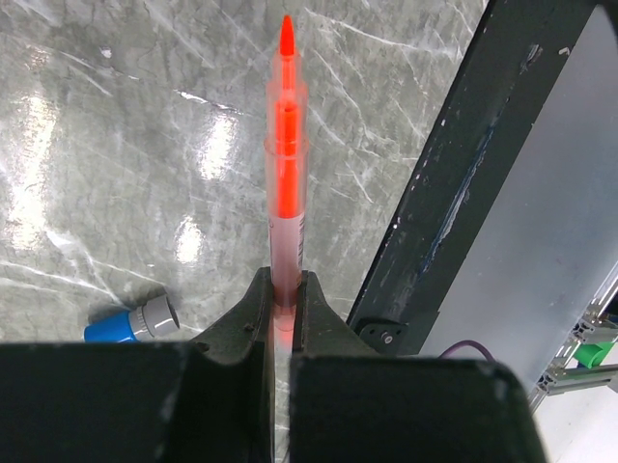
Quick one: depth of pixel (x=479, y=232)?
Answer:
It's 42.3 cm away.
Distance from pixel (x=281, y=193) to pixel (x=479, y=232)?
Answer:
Just about 38.9 cm.
Range to pixel (x=314, y=59)?
Answer:
26.4 cm, roughly.
What's the range from the camera to pixel (x=281, y=193)?
Answer:
I'd say 8.8 cm.
